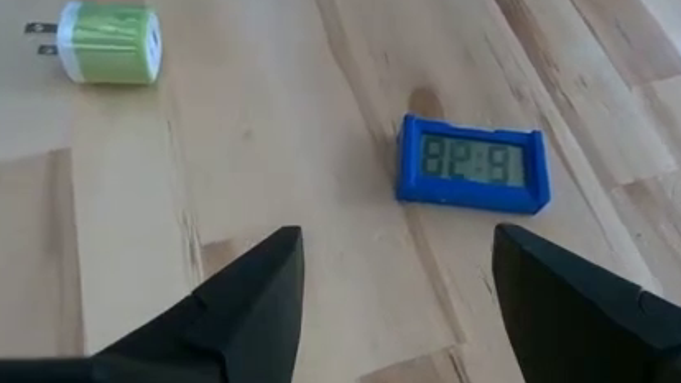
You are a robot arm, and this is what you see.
camera to the green-and-white plug adapter near (104, 43) distance pls Answer: 21.5 centimetres
What's the camera depth reading for the small blue rectangular digital clock near (472, 165)? Answer: 22.3 centimetres
What's the z-distance of the point at (491, 349) from the camera? Answer: 20.3 centimetres
How far does the point at (576, 129) lie from the point of view of this shot? Answer: 25.1 centimetres
Range to the point at (435, 115)? Answer: 24.7 centimetres
quick check: the point at (61, 350) or the point at (86, 124) closer to cam? Answer: the point at (61, 350)
Distance of the point at (270, 222) from the lens? Answer: 21.7 centimetres
What's the depth of the point at (127, 176) in this frame? Answer: 22.1 centimetres
